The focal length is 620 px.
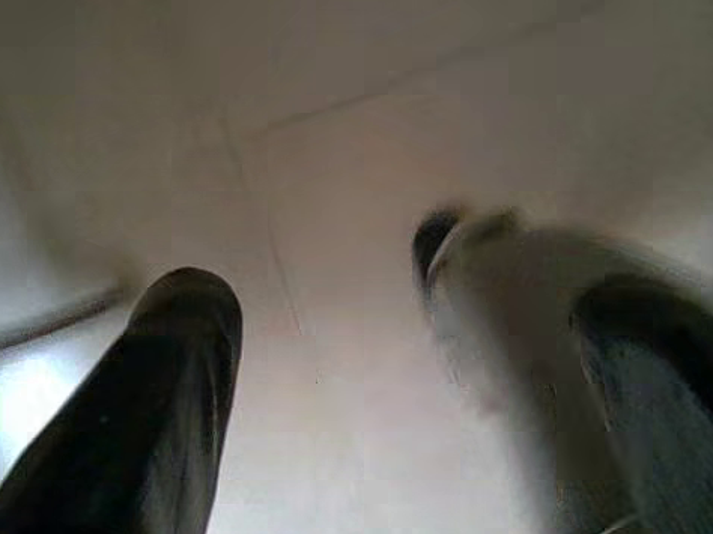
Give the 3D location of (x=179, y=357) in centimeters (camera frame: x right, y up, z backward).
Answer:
(-2.1, -1.1, -7.3)

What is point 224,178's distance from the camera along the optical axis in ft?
1.982

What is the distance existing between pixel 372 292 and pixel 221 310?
0.536 meters

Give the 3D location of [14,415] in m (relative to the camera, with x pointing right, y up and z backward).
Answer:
(-0.380, -0.165, -0.688)

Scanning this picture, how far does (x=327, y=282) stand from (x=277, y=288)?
0.051m

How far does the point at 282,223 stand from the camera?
614 millimetres

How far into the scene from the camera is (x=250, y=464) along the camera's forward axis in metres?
0.684

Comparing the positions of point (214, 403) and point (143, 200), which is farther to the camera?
point (143, 200)

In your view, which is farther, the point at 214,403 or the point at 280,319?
the point at 280,319

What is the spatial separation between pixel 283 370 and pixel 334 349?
6.0cm

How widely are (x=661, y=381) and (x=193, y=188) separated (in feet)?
1.890

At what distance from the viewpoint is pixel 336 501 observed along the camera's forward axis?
0.692m

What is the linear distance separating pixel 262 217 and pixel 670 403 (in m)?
0.559

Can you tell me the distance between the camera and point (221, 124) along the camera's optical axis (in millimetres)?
592

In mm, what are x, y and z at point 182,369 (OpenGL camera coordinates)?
(-20, -12, -72)

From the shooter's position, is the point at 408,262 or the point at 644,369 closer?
the point at 644,369

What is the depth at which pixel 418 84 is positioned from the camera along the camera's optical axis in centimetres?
57.7

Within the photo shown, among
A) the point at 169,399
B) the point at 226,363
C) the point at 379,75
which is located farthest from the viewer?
the point at 379,75

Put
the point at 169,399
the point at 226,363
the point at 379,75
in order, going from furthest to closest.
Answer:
the point at 379,75
the point at 226,363
the point at 169,399

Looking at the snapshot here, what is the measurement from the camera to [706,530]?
69 millimetres

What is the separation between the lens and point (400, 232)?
0.611m

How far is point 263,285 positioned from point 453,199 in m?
0.210

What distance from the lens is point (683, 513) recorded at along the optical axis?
2.89 inches
